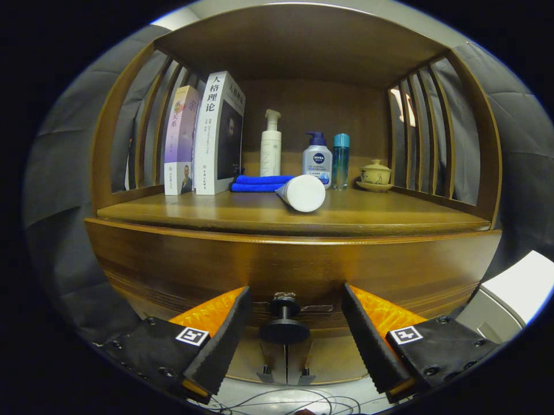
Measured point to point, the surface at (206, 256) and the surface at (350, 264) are 0.108 m apart.
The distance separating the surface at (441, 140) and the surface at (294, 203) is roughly 0.339 m.
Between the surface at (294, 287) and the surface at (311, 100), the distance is 0.493 m.
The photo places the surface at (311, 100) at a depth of 0.418 m.
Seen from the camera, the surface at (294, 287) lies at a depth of 0.133 m.
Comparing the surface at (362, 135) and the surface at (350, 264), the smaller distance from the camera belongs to the surface at (350, 264).
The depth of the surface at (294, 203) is 0.170 m.
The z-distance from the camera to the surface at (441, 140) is 0.239 m.
